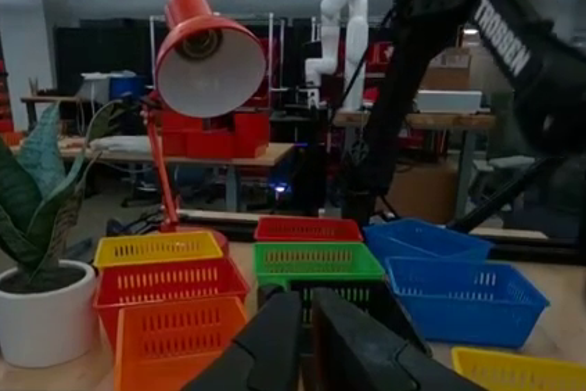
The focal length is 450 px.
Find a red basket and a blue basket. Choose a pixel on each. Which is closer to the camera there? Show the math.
Red basket: pixel (279, 229), depth: about 73.4 cm
Blue basket: pixel (473, 304), depth: about 47.3 cm
Compare the depths: 47.3 < 73.4
Answer: blue basket
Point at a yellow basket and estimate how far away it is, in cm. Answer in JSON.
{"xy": [178, 246], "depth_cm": 66.7}
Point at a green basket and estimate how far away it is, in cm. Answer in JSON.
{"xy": [288, 262], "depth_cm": 66.1}
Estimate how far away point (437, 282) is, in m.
0.633
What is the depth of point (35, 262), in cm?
42.9
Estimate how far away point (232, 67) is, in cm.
56.2
